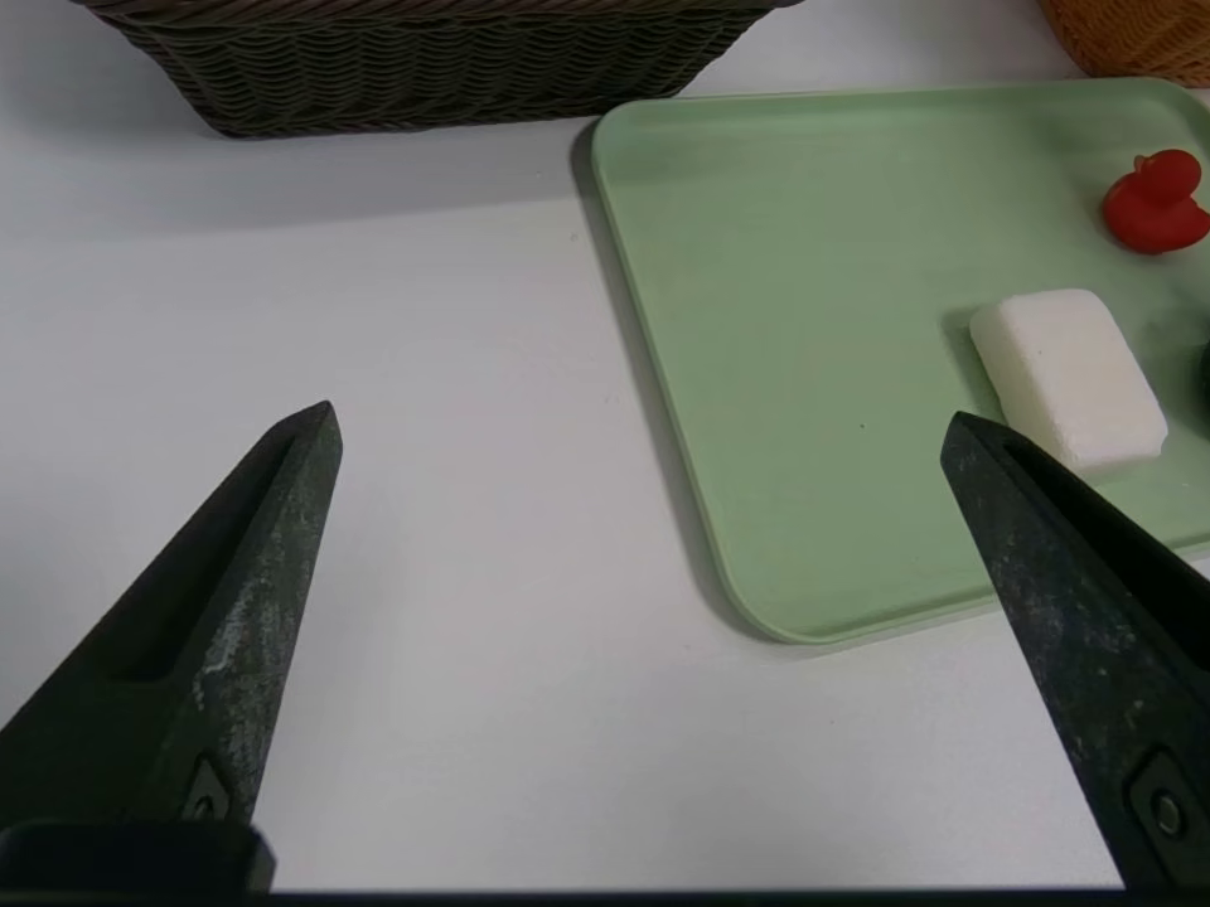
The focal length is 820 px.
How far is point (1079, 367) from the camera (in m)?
0.351
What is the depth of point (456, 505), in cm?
30.9
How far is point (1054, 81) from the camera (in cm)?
47.8
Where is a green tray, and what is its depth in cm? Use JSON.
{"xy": [832, 218], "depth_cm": 39.9}
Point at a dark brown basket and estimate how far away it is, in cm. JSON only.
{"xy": [289, 67], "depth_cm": 31.2}
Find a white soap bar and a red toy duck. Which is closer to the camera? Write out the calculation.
White soap bar: pixel (1078, 401), depth ≈ 34.4 cm
Red toy duck: pixel (1157, 218), depth ≈ 40.8 cm
Comparison: 34.4 < 40.8
Answer: white soap bar
